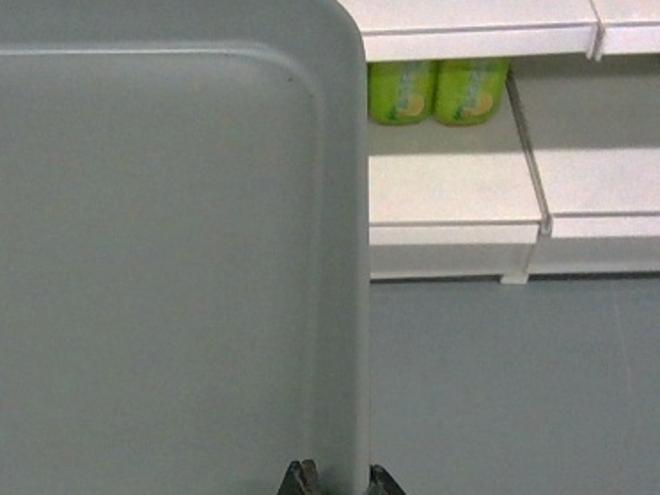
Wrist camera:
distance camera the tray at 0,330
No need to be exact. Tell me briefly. Roughly 0.12 m from the viewpoint.
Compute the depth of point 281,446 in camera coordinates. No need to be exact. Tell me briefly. 0.11 m.
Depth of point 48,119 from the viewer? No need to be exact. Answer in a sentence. I'd say 0.16 m.
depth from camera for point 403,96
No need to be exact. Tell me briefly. 1.08 m.
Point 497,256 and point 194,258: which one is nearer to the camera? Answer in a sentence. Point 194,258 is in front.
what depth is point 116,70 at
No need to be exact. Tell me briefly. Maybe 0.16 m.
